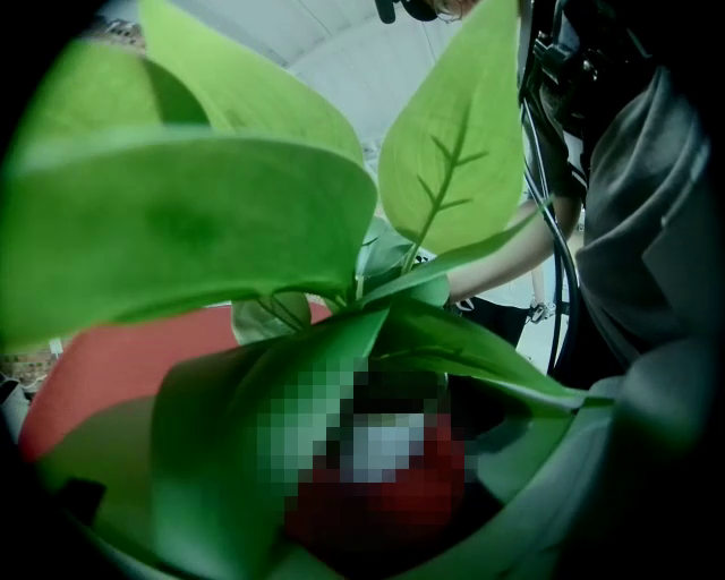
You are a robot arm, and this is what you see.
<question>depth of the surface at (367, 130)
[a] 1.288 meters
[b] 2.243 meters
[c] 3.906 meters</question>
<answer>[b]</answer>
